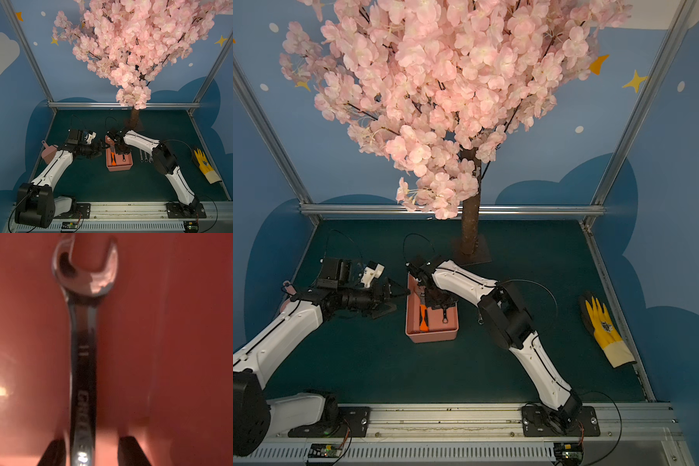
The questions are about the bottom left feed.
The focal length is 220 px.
line length the spot at pixel (x=99, y=382) to the slim silver wrench seen at (x=82, y=350): 0.016 m
the slim silver wrench seen at (x=82, y=350) depth estimate: 0.073 m
the spot at pixel (x=129, y=441) depth from viewpoint: 0.092 m
depth to the spot at pixel (x=139, y=254): 0.072 m
